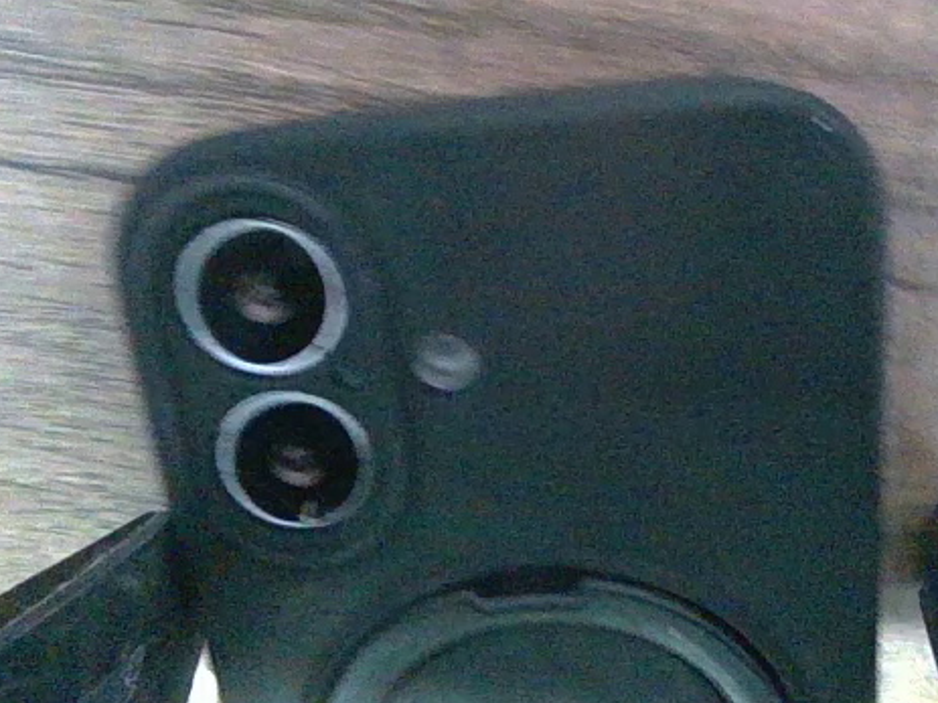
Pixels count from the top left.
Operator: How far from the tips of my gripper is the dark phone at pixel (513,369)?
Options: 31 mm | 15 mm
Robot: 31 mm
